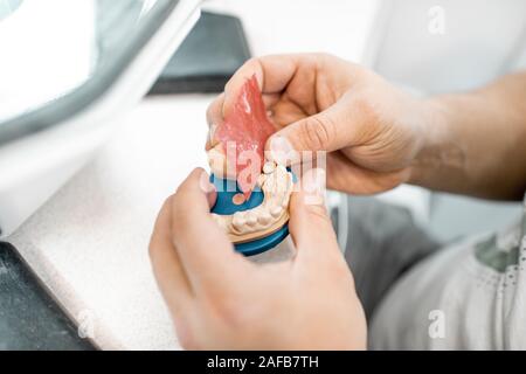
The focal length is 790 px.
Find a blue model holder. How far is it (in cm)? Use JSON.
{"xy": [249, 203], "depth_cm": 40.6}
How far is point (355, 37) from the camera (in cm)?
57.6
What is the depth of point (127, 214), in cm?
43.9
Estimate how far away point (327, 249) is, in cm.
39.5
